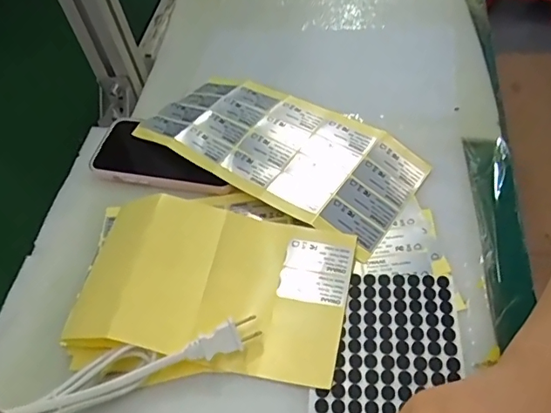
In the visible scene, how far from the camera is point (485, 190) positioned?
0.459m

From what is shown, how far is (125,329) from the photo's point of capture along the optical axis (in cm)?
37.2

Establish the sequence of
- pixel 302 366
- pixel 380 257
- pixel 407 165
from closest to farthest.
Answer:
1. pixel 302 366
2. pixel 380 257
3. pixel 407 165

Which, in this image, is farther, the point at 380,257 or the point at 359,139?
the point at 359,139

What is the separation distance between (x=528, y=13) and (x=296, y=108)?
1.348 m

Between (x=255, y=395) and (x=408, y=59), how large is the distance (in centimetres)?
37.9

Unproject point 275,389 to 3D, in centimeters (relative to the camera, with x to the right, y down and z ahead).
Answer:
(0.0, 13.1, 37.0)

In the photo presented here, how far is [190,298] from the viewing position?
0.394 m

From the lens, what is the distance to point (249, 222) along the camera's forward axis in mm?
433

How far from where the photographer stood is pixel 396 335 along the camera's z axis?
0.380m

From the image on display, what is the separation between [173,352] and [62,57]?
16.29 inches

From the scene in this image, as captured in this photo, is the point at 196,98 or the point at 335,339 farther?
the point at 196,98

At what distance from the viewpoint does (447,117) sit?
0.525 metres

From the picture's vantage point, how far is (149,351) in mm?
372

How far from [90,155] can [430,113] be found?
352 mm

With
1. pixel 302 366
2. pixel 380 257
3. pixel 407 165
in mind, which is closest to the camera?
pixel 302 366

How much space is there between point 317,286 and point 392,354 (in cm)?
7.6

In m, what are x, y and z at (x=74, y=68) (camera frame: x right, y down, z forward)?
(-0.239, -0.165, 0.624)

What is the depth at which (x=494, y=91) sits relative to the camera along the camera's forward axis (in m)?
0.532

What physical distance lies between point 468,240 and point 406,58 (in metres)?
0.227

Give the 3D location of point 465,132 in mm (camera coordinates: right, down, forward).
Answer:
(185, -73, 497)

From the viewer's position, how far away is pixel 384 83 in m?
0.551

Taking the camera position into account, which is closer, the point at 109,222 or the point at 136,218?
the point at 136,218
